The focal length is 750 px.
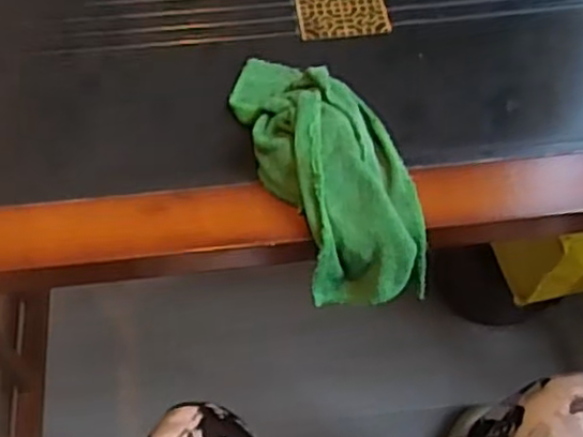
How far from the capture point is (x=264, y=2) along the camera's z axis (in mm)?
576

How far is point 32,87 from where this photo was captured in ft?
1.73

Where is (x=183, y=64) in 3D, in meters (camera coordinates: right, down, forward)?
(-0.078, -0.111, 0.545)

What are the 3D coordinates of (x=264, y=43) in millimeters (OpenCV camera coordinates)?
(-20, -129, 558)

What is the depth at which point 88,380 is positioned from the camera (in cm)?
98.9

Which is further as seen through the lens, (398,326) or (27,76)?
(398,326)

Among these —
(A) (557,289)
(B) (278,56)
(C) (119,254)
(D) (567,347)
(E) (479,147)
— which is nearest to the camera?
(C) (119,254)

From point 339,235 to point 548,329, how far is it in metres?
0.63

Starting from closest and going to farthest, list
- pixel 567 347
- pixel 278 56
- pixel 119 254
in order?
pixel 119 254 → pixel 278 56 → pixel 567 347

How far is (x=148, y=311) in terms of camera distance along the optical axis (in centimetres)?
100.9

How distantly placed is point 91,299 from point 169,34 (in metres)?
0.54

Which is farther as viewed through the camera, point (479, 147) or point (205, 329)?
point (205, 329)

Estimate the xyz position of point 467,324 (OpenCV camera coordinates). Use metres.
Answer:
(0.236, 0.142, 0.999)

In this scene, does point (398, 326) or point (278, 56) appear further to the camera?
point (398, 326)

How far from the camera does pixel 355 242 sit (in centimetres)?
44.1

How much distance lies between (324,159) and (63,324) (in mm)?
668

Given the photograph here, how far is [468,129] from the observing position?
496 millimetres

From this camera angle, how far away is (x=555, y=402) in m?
0.53

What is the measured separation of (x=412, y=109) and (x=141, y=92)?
0.19 metres

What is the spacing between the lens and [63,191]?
0.49 m

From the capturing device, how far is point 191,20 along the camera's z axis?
566mm

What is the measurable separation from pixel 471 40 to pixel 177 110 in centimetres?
21.5

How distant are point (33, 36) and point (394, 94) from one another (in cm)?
26.7
